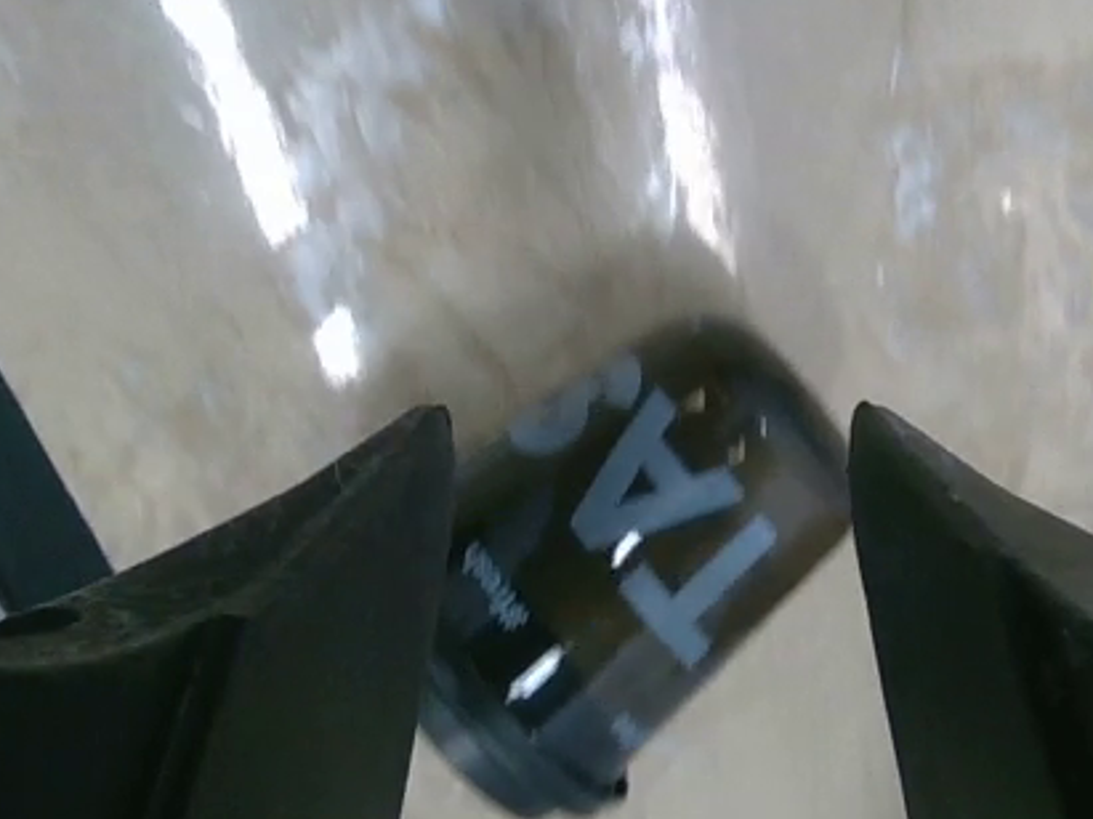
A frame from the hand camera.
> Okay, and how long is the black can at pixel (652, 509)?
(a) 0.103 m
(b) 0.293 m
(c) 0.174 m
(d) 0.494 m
(a) 0.103 m
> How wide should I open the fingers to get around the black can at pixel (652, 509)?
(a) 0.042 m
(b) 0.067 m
(b) 0.067 m
